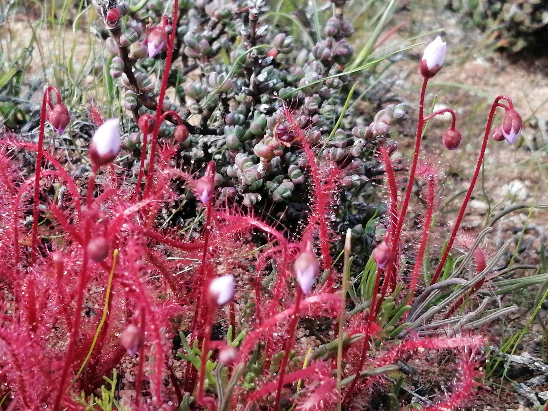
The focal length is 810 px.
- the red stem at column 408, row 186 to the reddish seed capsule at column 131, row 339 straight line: 9.0 cm.
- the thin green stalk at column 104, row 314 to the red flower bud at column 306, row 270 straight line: 5.8 cm.
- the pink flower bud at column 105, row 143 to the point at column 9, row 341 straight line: 5.9 cm.
